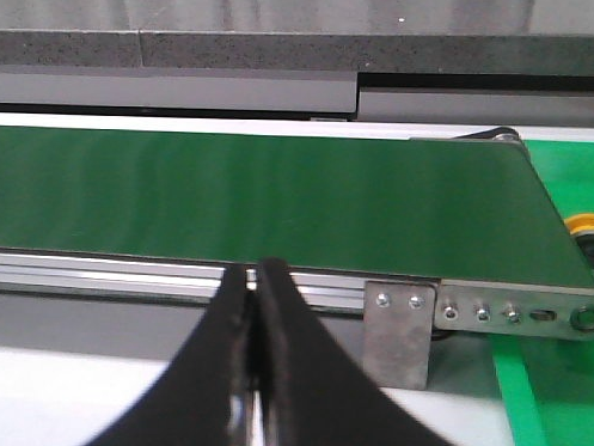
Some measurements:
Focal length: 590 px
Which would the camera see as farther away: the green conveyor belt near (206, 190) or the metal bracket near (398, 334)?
The green conveyor belt
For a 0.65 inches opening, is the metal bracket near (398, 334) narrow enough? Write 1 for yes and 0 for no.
0
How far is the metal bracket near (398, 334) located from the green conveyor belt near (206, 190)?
14.0 centimeters
